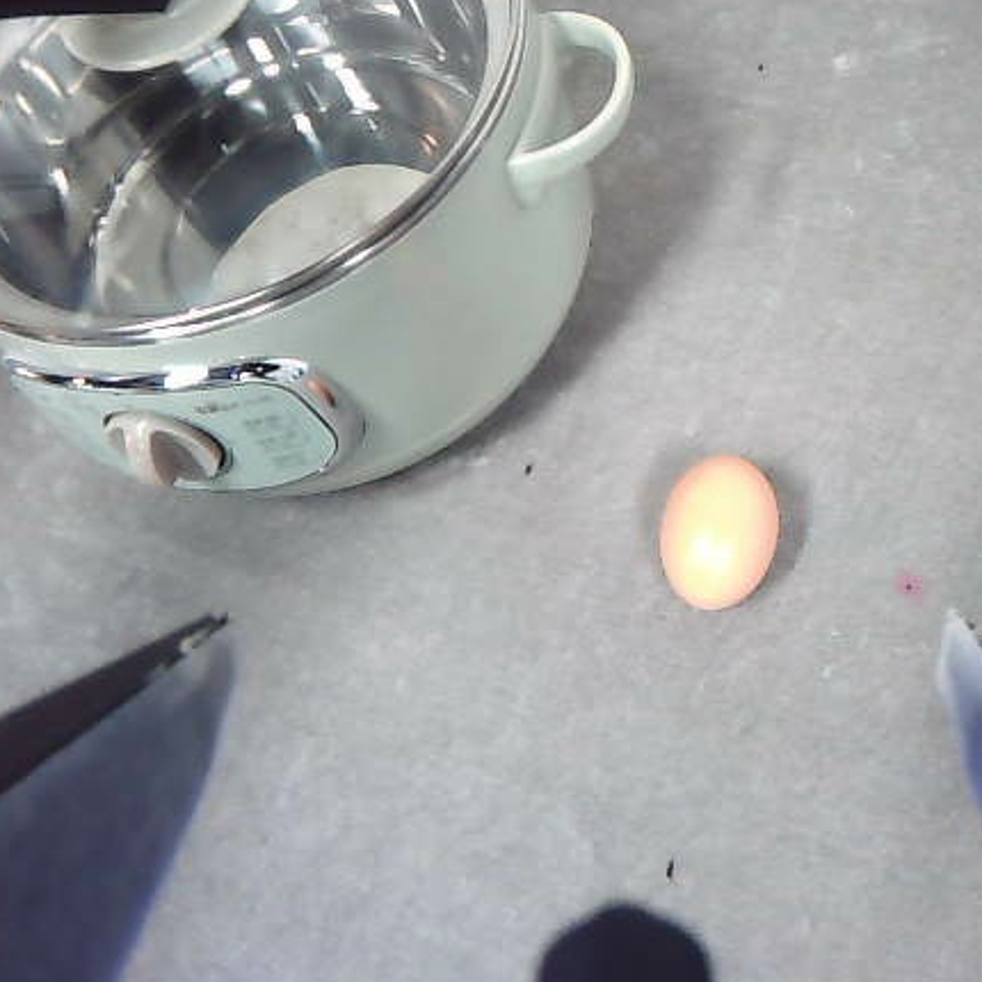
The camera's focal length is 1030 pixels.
Compute the distance along the gripper's forward axis from the finger tips to the egg. Give it in centimetres. No need to be exact. Number only.
Answer:
22
distance left right from fingers to the pot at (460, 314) (centimetres)? No need to be exact. Number only. Use signs: + is left.
Answer:
5
State the lateral offset of the egg with respect to the gripper tips. Give it in centimetres. No need to be exact. Number only. Count left as positive.
Answer:
-4
Distance from the jaw tips to the pot along the approach axis (centimetres)? No need to be exact. Number only.
Answer:
24
